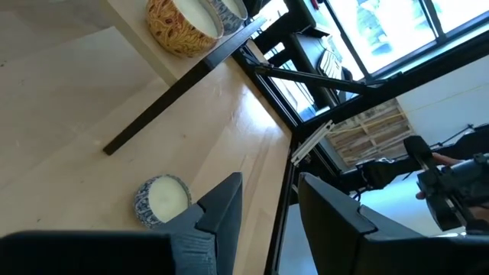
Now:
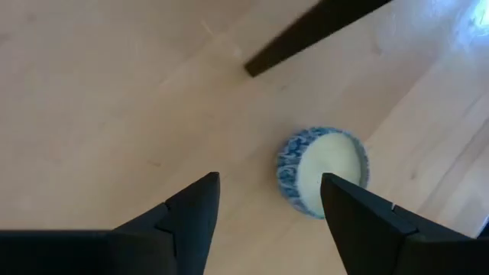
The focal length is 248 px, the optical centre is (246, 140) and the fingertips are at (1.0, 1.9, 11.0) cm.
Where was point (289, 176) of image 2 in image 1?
[143, 204]
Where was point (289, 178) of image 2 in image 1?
[144, 205]
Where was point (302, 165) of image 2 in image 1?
[150, 195]
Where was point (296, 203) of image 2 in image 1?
[151, 220]
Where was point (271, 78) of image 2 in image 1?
[121, 155]
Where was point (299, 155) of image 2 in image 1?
[147, 190]
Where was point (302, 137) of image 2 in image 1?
[147, 182]
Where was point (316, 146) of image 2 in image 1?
[157, 184]
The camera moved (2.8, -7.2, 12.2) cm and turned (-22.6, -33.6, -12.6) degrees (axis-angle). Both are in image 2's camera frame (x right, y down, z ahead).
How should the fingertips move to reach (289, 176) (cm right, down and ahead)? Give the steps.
Match in image 1: (143, 204)
Lens distortion: small
With the camera's turn undone = (143, 204) rotated by (22.6, 33.6, 12.6) degrees = (296, 95)
Disparity in y = 95 - 176 = -81 px
Pixels from centre = 95 - 140 = -45 px
Depth = (focal length * move down - pixels from centre * move ahead) / disparity = (248 * (-7.2) - (-45) * 12.2) / (-81) = (-1785.6 - (-549)) / (-81) = -1236.6 / (-81) = 15.3 cm
Right of the camera = (x - centre x) * depth / focal length = (289 - 246) * 15.3 / 248 = 2.7 cm
Down from the camera = (y - centre y) * depth / focal length = (176 - 140) * 15.3 / 248 = 2.2 cm
From the fingertips = (right, down, depth) - fingertips = (2.7, 2.2, 15.3) - (1.0, 1.9, 11.0) = (1.7, 0.3, 4.3) cm
Would closing now pinch that exact spot? no
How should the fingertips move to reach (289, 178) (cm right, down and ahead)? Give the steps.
Match in image 1: (144, 205)
Lens distortion: small
With the camera's turn undone = (144, 205) rotated by (22.6, 33.6, 12.6) degrees = (296, 96)
Disparity in y = 96 - 178 = -82 px
Pixels from centre = 96 - 140 = -44 px
Depth = (focal length * move down - pixels from centre * move ahead) / disparity = (248 * (-7.2) - (-44) * 12.2) / (-82) = (-1785.6 - (-536.8)) / (-82) = -1248.8 / (-82) = 15.2 cm
Right of the camera = (x - centre x) * depth / focal length = (289 - 246) * 15.2 / 248 = 2.6 cm
Down from the camera = (y - centre y) * depth / focal length = (178 - 140) * 15.2 / 248 = 2.3 cm
From the fingertips = (right, down, depth) - fingertips = (2.6, 2.3, 15.2) - (1.0, 1.9, 11.0) = (1.6, 0.4, 4.2) cm
Would closing now pinch that exact spot? no
